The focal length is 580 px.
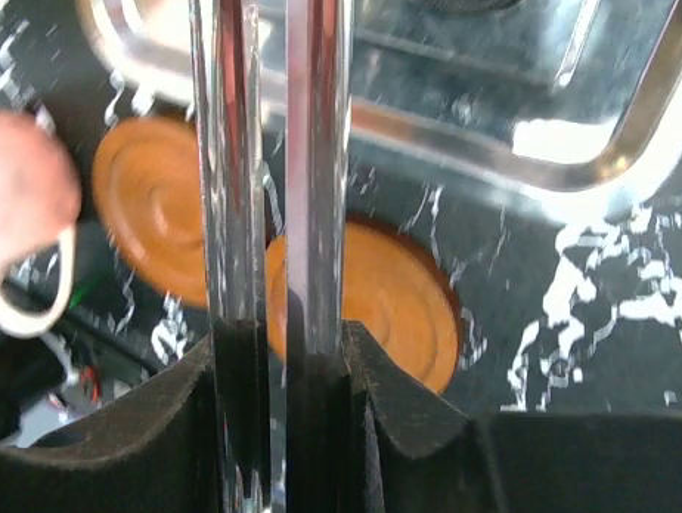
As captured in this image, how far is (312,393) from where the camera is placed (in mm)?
91

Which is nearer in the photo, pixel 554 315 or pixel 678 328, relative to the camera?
pixel 678 328

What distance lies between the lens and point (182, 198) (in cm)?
30.1

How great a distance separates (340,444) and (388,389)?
1.3cm

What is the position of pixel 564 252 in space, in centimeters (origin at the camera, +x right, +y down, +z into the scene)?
(8.8, -0.2, 23.2)

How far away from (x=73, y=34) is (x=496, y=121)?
0.715 ft

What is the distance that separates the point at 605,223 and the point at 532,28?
76 millimetres

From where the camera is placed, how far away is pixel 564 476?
0.03 m

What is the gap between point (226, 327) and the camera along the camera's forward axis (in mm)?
91

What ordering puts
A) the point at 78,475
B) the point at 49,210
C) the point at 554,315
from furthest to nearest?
the point at 49,210 → the point at 554,315 → the point at 78,475

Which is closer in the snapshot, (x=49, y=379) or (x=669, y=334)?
(x=669, y=334)

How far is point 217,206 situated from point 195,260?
0.23 metres

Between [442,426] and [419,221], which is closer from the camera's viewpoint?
[442,426]

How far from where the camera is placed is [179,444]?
2.84 inches

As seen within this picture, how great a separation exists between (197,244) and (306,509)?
9.20 inches

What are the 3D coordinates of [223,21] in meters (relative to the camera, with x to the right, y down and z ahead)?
(-0.016, -0.033, 0.081)

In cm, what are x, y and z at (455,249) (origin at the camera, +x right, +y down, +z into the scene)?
(4.9, -0.3, 25.3)

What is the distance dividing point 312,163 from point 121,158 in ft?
0.80

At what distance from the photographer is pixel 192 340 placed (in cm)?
37.0

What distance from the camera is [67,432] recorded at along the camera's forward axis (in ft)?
0.22

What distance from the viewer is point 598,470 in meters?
0.03

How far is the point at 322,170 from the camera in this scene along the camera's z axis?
0.291ft

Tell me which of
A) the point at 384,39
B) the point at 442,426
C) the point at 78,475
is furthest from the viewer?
the point at 384,39
